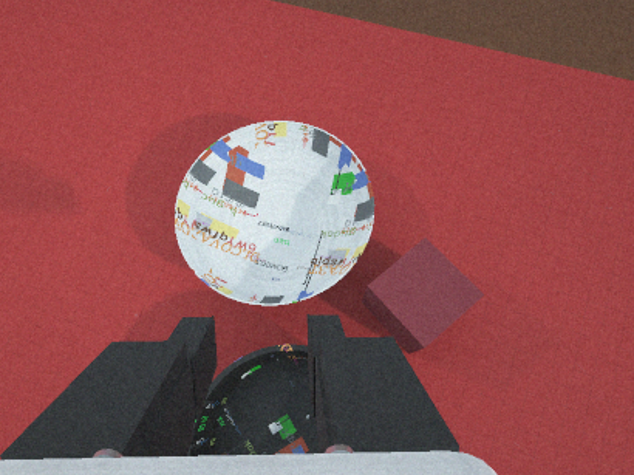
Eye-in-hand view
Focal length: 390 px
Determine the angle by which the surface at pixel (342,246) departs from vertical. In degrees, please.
48
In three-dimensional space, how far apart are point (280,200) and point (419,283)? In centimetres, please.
12.4
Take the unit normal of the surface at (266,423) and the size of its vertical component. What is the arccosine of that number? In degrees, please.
0
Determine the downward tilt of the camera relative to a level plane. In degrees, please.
69
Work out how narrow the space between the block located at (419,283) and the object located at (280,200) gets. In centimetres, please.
1.5
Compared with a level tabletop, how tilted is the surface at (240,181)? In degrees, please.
37
